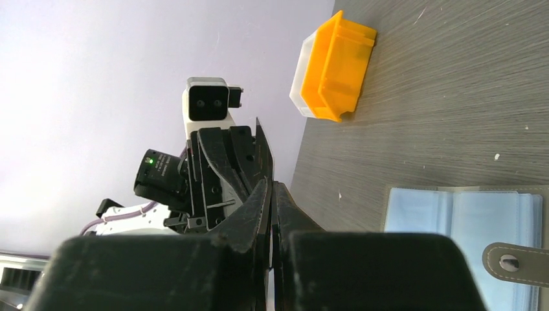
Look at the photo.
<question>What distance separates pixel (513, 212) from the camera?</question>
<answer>19.2 centimeters from the camera.</answer>
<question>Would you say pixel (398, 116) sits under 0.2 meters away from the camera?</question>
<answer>nope</answer>
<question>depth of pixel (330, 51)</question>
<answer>Its depth is about 47.0 centimeters.</answer>
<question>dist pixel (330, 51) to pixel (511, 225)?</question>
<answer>They're about 36.5 centimeters apart.</answer>
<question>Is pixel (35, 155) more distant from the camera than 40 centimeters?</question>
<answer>yep</answer>
